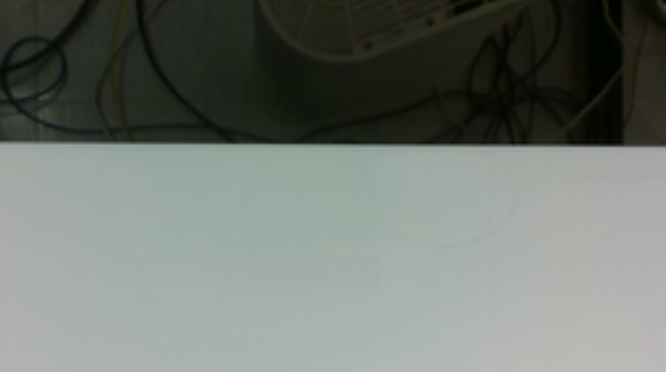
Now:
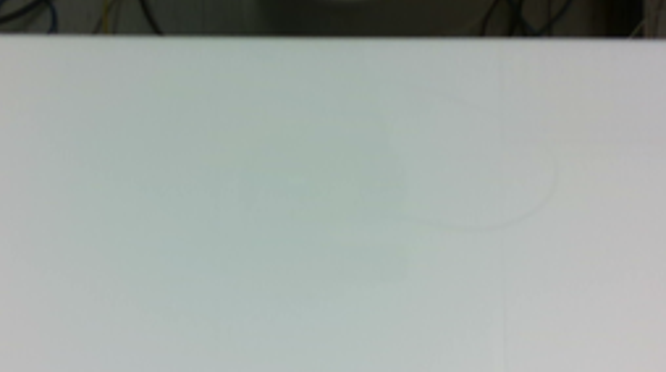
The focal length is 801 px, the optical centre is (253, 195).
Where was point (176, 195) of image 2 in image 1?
[192, 281]
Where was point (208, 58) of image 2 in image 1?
[218, 166]
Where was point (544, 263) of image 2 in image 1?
[502, 340]
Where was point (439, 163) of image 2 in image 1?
[413, 255]
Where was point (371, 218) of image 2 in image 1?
[356, 301]
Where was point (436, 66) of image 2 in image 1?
[411, 172]
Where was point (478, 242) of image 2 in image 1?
[447, 322]
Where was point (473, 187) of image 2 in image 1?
[442, 275]
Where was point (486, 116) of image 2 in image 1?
[453, 215]
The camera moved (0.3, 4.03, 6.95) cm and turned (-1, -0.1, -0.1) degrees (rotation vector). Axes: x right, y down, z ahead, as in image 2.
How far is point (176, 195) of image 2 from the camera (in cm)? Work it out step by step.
Match in image 1: (192, 281)
Lens distortion: small
With the camera's turn undone = (192, 281) rotated by (1, 0.1, 0.1) degrees = (193, 267)
Parallax in y = 267 - 195 = 72 px
Pixels from centre = 267 - 195 = 72 px
Depth = (focal length · move down - pixels from centre · move ahead) / parallax = (801 · 4.03 - 72 · 6.95) / 72 = (3228.03 - 500.4) / 72 = 2727.63 / 72 = 37.9 cm
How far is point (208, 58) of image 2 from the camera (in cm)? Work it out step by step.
Match in image 1: (218, 166)
Lens distortion: small
With the camera's turn undone = (218, 166) rotated by (1, 0.1, 0.1) degrees = (219, 152)
Parallax in y = 152 - 58 = 94 px
Pixels from centre = 152 - 195 = -43 px
Depth = (focal length · move down - pixels from centre · move ahead) / parallax = (801 · 4.03 - (-43) · 6.95) / 94 = (3228.03 - (-298.85)) / 94 = 3526.88 / 94 = 37.5 cm
